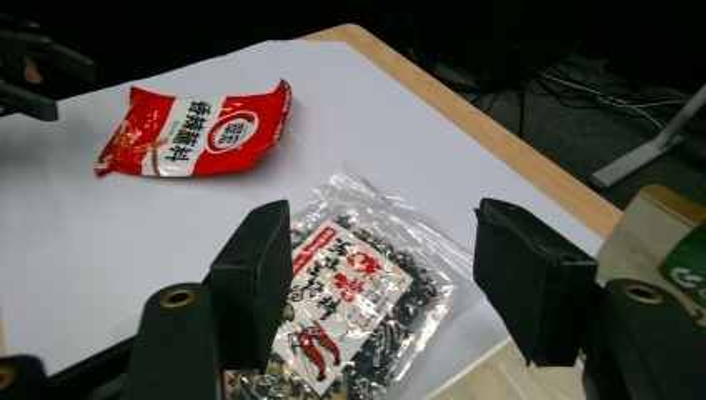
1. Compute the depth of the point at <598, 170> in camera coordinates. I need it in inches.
~55.0 in
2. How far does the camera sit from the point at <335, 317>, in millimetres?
~286 mm
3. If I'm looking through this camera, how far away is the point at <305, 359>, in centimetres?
~26.4 cm
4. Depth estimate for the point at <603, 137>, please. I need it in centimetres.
~151.9 cm
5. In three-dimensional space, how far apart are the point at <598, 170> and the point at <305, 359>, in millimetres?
~1523 mm
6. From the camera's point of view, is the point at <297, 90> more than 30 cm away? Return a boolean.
true
